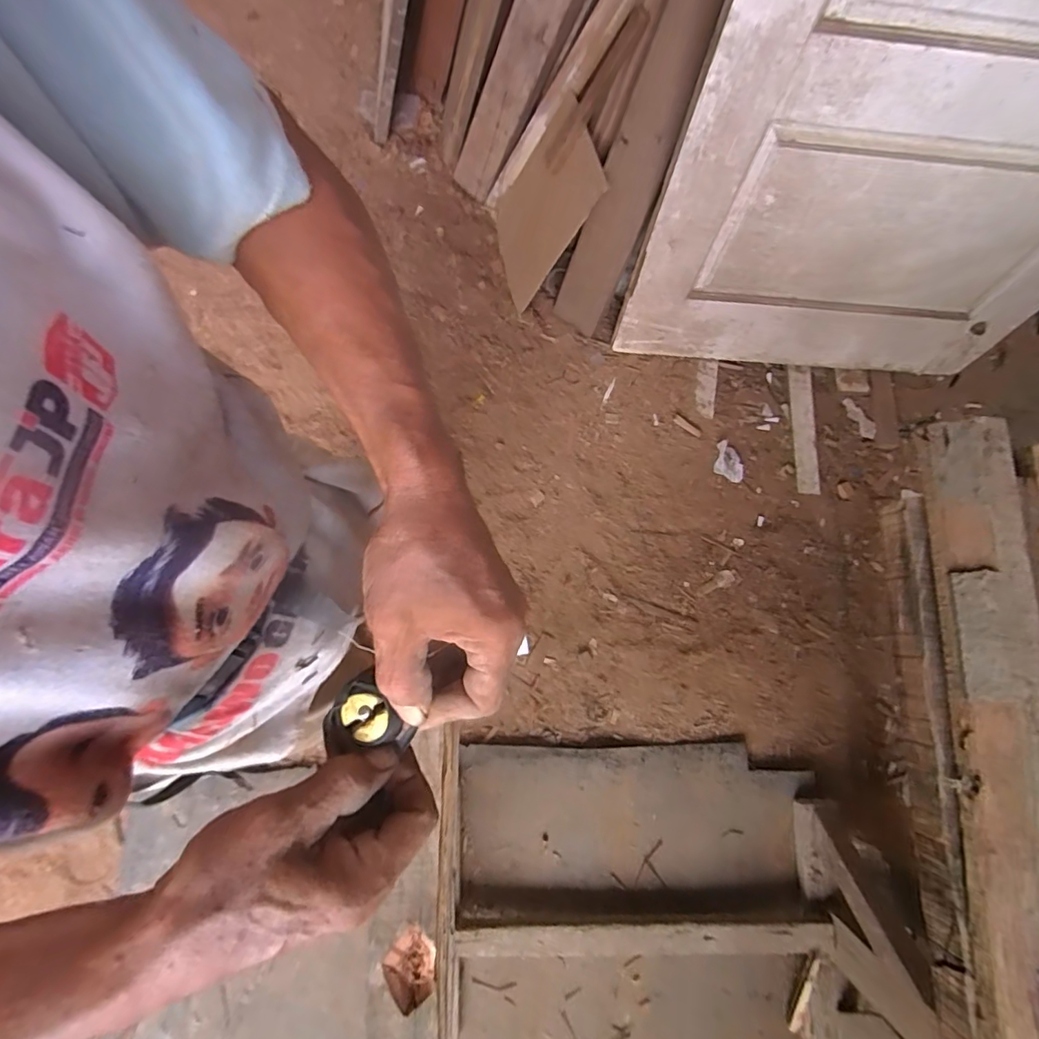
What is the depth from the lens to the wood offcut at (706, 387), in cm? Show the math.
Opposite edges: (708, 360), (703, 418)
Real size across the view ≈ 15.8 cm
Size in the image = √((708 - 703)² + (418 - 360)²) = 58 px
Focal length ≈ 510 px
Depth = focal length · real size / size in the image = 510 · 15.8 / 58 = 138.9 cm
